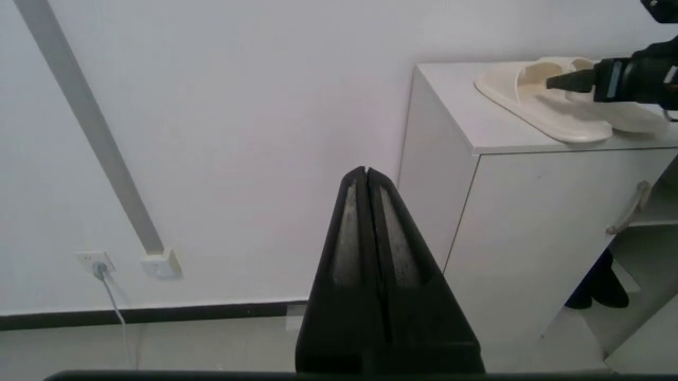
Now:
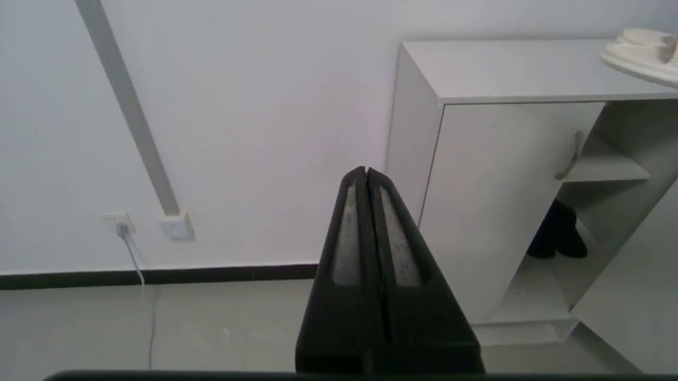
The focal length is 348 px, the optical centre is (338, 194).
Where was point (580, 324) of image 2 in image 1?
[613, 373]
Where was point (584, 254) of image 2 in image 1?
[625, 304]
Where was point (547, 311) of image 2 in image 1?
[577, 363]
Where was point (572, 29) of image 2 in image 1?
[615, 49]
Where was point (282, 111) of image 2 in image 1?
[278, 142]
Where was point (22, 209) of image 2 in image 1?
out of view
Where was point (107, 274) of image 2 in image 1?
[85, 314]
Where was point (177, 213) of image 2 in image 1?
[161, 251]
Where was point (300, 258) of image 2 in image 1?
[301, 294]
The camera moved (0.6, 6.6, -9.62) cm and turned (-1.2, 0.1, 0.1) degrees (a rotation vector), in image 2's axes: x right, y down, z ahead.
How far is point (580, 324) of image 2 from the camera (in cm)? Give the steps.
In image 1: (613, 373)
Lens distortion: small
With the camera's turn undone = (613, 373) rotated by (1.2, -0.1, -0.1) degrees = (609, 363)
Shift in y = 363 - 324 = 39 px
Pixels from centre = 363 - 194 = 169 px
Depth = (focal length * move down - pixels from centre * move ahead) / shift = (348 * 6.6 - 169 * (-9.62)) / 39 = (2296.8 - (-1625.78)) / 39 = 3922.58 / 39 = 100.6 cm
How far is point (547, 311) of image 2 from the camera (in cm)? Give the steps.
In image 1: (577, 363)
Lens distortion: small
With the camera's turn undone = (577, 363) rotated by (1.2, -0.1, -0.1) degrees = (574, 353)
Shift in y = 353 - 311 = 42 px
Pixels from centre = 353 - 194 = 159 px
Depth = (focal length * move down - pixels from centre * move ahead) / shift = (348 * 6.6 - 159 * (-9.62)) / 42 = (2296.8 - (-1529.58)) / 42 = 3826.38 / 42 = 91.1 cm
